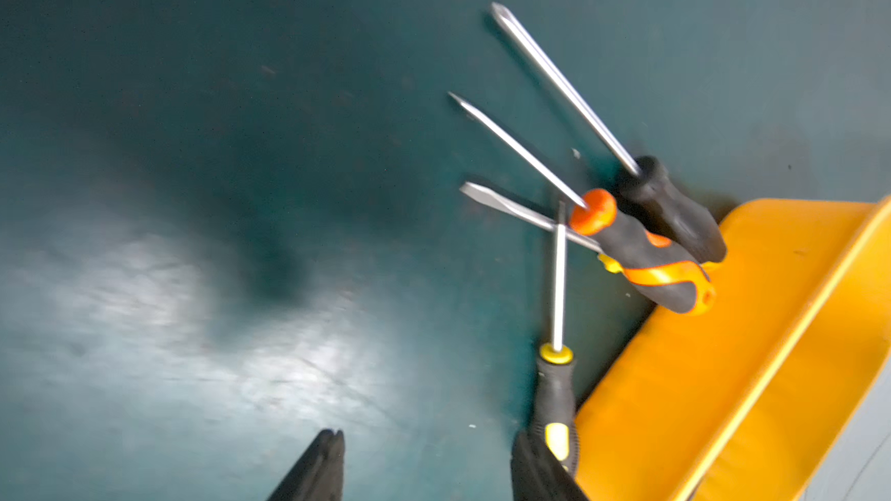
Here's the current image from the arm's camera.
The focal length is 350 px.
Sideways adjustment for the yellow-and-black screwdriver at pixel (552,423)? Measure in meters. Reply in plain English.
The horizontal offset in the image from the tool tip to the yellow-and-black screwdriver at pixel (552,423) is 0.063 m right.
Along the gripper's forward direction, how far do the fingertips have left to the yellow-and-black screwdriver at pixel (552,423)? Measure in meters. Reply in plain English.
Measured along the approach axis, the fingertips are short of the yellow-and-black screwdriver at pixel (552,423) by 0.059 m.
